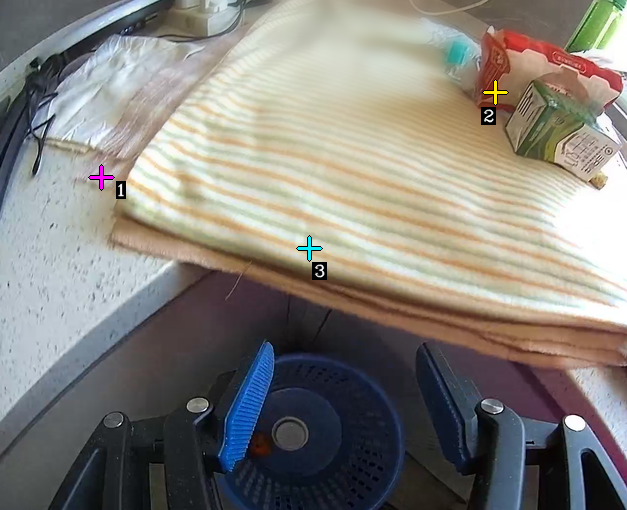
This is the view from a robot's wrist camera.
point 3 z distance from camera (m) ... 0.177
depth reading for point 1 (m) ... 0.191
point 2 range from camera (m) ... 0.229
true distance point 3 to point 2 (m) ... 0.246
